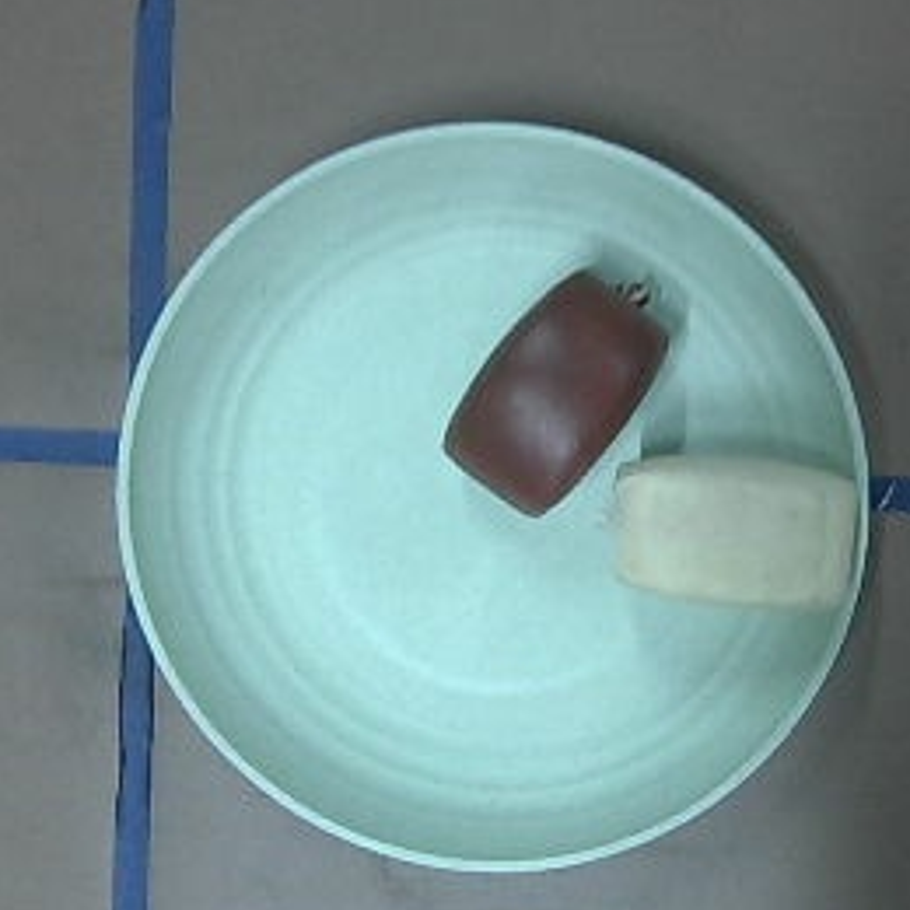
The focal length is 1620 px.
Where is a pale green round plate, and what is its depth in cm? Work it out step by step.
Location: (428, 666)
Edge pixels: (491, 124), (491, 869)
Size in the image = 869 - 124 = 745 px
Actual size ≈ 19.8 cm
Depth = focal length × actual size / size in the image = 1620 × 19.8 / 745 = 43.1 cm
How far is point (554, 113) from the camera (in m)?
0.440
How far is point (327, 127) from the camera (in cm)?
44.3
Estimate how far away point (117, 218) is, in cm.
44.8
